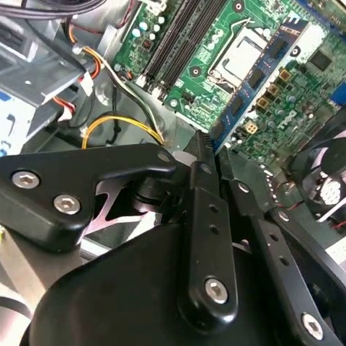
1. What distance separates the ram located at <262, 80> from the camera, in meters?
0.143
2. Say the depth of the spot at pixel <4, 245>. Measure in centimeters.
7.6
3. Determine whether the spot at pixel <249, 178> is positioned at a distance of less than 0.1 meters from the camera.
nope
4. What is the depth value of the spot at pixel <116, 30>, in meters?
0.297
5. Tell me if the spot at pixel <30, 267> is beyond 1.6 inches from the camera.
yep
